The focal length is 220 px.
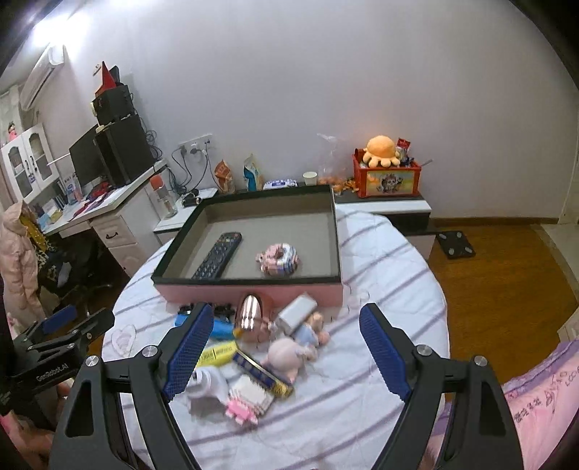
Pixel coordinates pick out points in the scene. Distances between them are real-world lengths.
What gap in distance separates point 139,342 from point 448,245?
1595 millimetres

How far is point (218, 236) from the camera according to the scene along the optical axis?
0.439 m

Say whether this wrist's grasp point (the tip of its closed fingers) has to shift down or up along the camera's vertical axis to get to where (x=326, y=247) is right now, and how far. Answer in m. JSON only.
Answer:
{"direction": "up", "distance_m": 0.037}

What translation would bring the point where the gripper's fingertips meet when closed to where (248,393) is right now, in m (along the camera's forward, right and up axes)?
(0.060, -0.039, -0.111)

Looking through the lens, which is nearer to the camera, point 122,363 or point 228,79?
point 122,363

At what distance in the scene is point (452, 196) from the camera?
1.171m

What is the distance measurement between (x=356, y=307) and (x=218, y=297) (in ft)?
0.613

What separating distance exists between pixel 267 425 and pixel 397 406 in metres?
0.137

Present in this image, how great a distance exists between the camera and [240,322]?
0.248 m

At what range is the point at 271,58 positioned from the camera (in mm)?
804

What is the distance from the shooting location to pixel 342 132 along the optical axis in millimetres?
1033

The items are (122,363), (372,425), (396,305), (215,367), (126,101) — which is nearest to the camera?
(122,363)

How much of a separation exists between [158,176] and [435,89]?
5.175ft

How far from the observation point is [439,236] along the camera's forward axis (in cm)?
126.1

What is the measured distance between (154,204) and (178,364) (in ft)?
4.257

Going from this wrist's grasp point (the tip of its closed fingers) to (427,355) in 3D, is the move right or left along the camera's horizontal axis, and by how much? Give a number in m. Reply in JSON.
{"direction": "right", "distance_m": 0.052}

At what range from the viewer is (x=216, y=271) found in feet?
1.121

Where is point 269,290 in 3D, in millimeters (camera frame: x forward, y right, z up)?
(271, -19, -52)

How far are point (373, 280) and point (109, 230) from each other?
1.244 metres

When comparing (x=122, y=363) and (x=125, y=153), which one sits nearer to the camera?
(x=122, y=363)

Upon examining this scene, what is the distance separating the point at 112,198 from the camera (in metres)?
0.871

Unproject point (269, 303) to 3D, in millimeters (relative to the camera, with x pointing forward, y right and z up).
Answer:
(274, -20, -70)

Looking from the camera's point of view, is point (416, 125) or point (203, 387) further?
point (416, 125)

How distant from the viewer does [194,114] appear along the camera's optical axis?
1025 millimetres

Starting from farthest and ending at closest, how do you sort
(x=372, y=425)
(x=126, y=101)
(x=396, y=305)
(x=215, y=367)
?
(x=126, y=101)
(x=396, y=305)
(x=215, y=367)
(x=372, y=425)

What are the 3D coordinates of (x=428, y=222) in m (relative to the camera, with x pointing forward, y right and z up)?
(0.954, 0.722, 0.128)

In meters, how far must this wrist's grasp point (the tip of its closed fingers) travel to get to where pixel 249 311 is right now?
0.141
